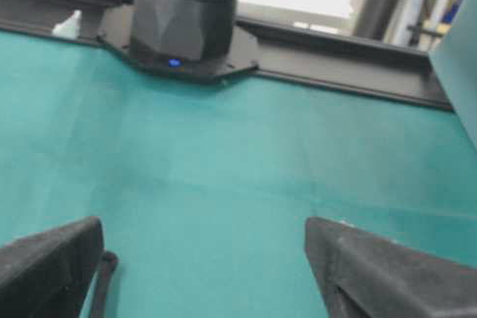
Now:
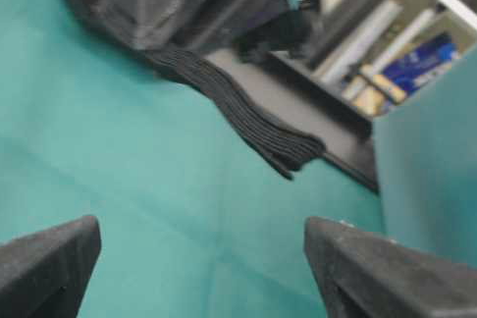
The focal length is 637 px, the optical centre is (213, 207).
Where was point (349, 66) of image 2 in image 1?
[410, 28]
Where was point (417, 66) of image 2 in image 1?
hidden
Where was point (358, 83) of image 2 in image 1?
[425, 40]
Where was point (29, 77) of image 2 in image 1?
[118, 119]
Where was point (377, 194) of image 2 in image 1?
[454, 113]
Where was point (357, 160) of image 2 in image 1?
[426, 91]
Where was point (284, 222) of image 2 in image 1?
[369, 160]
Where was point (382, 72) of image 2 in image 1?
[443, 20]
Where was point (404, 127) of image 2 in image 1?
[458, 45]
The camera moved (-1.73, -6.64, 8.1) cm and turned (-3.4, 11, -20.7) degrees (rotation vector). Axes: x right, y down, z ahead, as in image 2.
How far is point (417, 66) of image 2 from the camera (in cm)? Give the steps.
In image 1: hidden, so can't triangulate
Estimated depth ≈ 267.2 cm
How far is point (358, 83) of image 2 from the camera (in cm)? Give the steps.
In image 1: (425, 40)
Lens distortion: small
Without the rotation = (425, 40) rotated by (3.4, -11, 20.7) degrees = (350, 71)
Disparity in y = 71 - 83 = -12 px
Pixels from centre = 71 - 207 = -136 px
Depth = (focal length × move down - pixels from centre × move ahead) / disparity = (637 × (-6.64) - (-136) × 8.1) / (-12) = (-4229.68 - (-1101.6)) / (-12) = -3128.08 / (-12) = 260.7 cm
